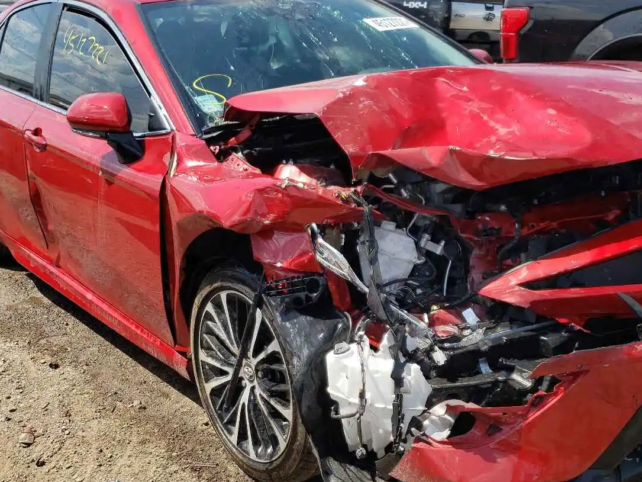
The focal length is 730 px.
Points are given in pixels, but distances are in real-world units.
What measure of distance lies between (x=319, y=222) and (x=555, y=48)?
3745mm

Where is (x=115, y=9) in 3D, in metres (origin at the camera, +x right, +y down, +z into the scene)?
(-0.90, -1.01, 3.24)

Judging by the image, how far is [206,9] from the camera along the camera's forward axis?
10.8 feet

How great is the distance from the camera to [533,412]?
187 centimetres

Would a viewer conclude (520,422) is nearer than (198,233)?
Yes

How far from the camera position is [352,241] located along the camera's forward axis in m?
2.39

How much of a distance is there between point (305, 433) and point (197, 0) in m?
2.04

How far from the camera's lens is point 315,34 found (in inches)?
132

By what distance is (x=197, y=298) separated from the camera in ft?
9.15

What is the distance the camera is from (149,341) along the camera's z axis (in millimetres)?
3186

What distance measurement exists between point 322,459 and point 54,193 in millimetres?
1993

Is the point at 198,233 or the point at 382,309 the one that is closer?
the point at 382,309

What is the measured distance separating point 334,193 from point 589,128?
31.3 inches

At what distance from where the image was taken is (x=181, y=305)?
2913 millimetres

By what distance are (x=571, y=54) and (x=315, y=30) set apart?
2.65 meters

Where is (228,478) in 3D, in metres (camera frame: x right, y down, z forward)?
(-0.35, 0.91, 2.82)

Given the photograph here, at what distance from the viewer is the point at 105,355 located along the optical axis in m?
3.86

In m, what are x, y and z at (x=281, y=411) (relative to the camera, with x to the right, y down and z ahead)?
(-0.13, 0.59, 2.52)

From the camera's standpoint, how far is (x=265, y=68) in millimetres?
3120

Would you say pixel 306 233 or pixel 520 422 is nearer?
pixel 520 422

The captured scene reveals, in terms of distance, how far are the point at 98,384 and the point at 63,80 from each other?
4.80 feet

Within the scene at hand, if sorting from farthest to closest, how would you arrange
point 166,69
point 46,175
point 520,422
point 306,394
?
1. point 46,175
2. point 166,69
3. point 306,394
4. point 520,422

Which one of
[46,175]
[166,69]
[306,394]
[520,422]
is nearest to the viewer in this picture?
[520,422]
